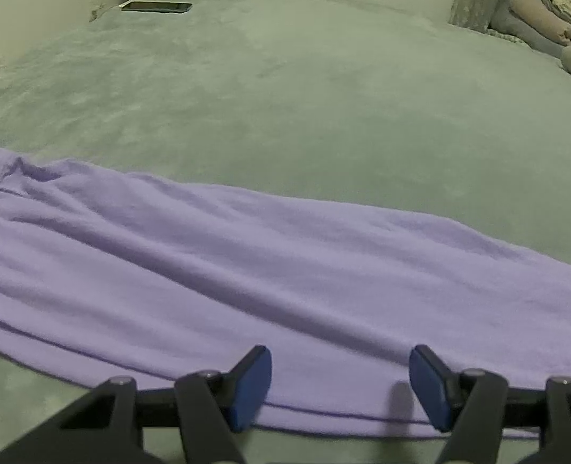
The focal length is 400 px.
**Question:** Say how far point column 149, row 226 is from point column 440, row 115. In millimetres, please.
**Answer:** About 364 mm

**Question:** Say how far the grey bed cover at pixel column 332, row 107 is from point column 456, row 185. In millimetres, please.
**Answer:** About 160 mm

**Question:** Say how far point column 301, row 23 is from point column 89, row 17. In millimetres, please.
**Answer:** About 1524 mm

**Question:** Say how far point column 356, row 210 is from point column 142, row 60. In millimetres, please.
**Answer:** About 395 mm

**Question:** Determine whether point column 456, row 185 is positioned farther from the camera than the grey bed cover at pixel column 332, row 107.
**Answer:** No

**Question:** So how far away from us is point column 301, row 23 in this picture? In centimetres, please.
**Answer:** About 74.4 cm

